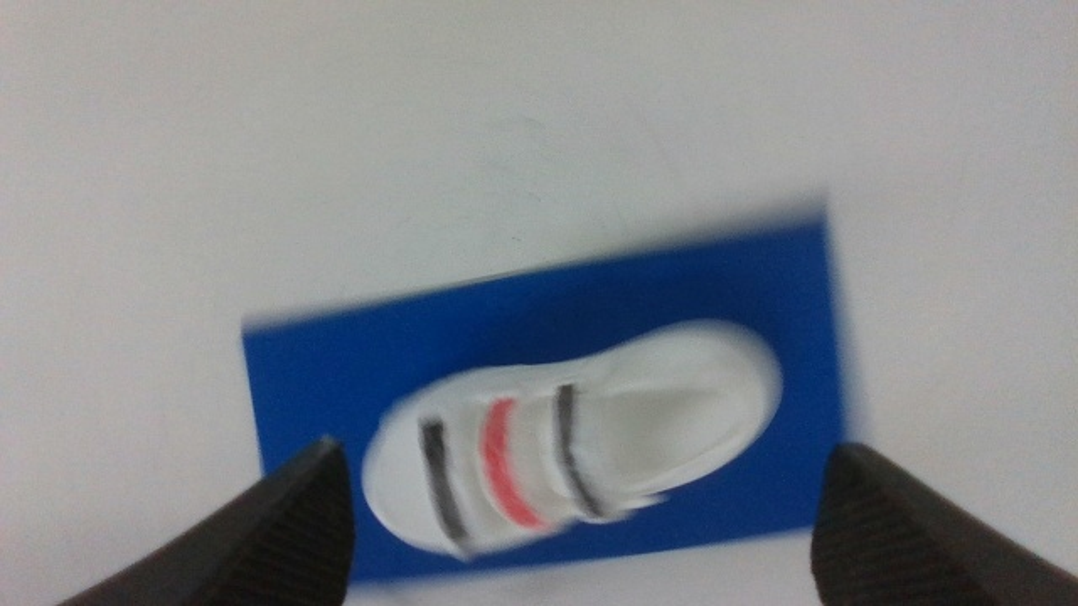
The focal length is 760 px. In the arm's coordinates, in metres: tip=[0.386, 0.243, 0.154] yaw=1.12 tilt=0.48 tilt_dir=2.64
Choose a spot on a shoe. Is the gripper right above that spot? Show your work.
Shoe: pixel (573, 440)
Going straight down, the gripper lands at: (550, 462)
Gap right in the image ≈ 0.006 m
Gap up in the image ≈ 0.005 m
Image right, in the arm's axes = (cos(yaw), sin(yaw)) = (cos(1.12), sin(1.12)) = (0.436, 0.900)
Image up, in the arm's axes = (-sin(yaw), cos(yaw)) = (-0.900, 0.436)
Move = gap right × image right + gap up × image up = 0.006 × (0.436, 0.900) + 0.005 × (-0.900, 0.436) = (-0.002, 0.008) m
New position = tip + move = (0.386, 0.243) + (-0.002, 0.008) = (0.384, 0.251) m
Length of the move = √((-0.002)² + 0.008²) = 0.008 m
Lined up (within 0.02 m)? 0.008 < 0.02, so yes
